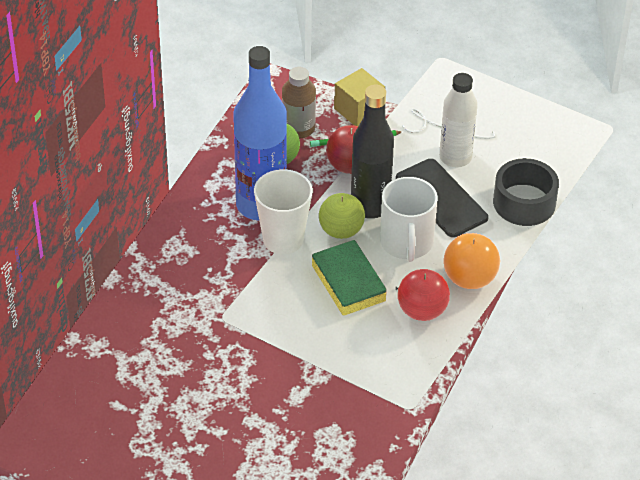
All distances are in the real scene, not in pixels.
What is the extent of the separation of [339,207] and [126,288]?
33.0 cm

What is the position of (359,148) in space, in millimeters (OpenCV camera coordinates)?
(57, -132, 2796)

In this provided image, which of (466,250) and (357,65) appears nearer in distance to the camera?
(466,250)

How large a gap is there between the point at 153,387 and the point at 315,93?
0.561 meters

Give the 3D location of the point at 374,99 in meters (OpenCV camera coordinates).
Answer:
(0.077, -0.198, 2.733)

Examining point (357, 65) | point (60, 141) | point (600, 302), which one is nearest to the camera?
point (60, 141)

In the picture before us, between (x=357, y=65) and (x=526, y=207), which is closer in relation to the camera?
(x=526, y=207)

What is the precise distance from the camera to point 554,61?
4.388 m

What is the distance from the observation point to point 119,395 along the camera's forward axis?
2.664 m

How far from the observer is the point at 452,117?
2894 millimetres

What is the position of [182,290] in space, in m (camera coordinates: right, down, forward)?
(-0.198, 0.073, 2.794)

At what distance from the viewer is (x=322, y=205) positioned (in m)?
2.842

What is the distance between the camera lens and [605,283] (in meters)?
3.941

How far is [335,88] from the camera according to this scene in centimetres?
301.6

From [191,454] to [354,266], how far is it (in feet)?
1.266

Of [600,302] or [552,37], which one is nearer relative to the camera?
[600,302]

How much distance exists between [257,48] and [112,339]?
1.498 ft

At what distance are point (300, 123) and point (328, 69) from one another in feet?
4.571

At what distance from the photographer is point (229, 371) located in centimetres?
269.5

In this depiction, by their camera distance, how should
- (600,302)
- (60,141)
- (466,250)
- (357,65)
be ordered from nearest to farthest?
(466,250)
(60,141)
(600,302)
(357,65)

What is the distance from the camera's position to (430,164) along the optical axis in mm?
2959

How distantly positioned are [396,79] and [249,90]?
5.368ft

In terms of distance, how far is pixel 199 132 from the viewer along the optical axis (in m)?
4.218
